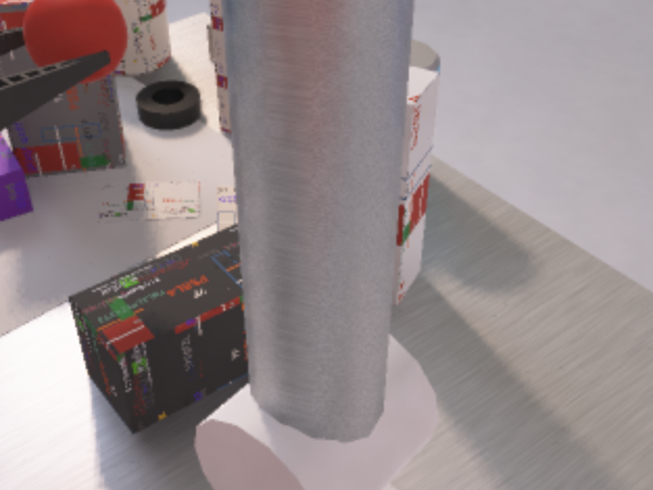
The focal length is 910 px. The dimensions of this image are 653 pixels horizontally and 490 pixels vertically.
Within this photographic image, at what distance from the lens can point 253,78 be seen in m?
0.30

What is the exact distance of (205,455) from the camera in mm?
444

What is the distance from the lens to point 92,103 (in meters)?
0.80

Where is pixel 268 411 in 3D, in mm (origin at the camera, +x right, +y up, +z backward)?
(-27, -76, -409)

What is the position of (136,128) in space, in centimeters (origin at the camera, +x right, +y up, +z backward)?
(-18.5, 11.3, -89.4)

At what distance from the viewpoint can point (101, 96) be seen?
2.602 ft

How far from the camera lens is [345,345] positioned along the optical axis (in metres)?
0.37

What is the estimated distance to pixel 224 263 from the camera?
622 mm

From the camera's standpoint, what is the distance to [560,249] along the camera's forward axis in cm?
75.7

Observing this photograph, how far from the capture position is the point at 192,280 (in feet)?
2.00

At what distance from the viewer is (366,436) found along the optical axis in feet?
1.38

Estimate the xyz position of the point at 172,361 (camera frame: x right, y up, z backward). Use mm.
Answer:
(-100, -76, -587)
